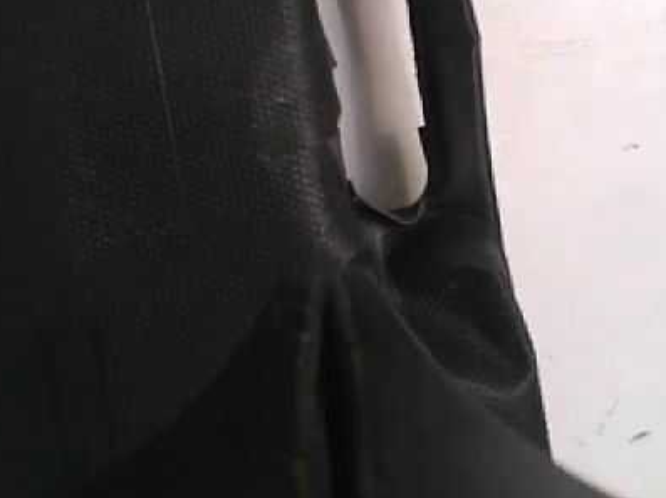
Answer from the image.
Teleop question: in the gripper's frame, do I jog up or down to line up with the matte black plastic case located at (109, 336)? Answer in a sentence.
In the gripper frame, the vertical direction toward the matte black plastic case located at (109, 336) is down.
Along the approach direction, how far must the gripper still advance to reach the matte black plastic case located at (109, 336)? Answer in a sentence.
The along-axis distance from the fingertips to the matte black plastic case works out to 5.0 cm.
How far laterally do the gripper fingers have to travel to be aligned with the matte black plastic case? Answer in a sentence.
The side-to-side move that centers the gripper on the matte black plastic case is 4.7 cm to the left.
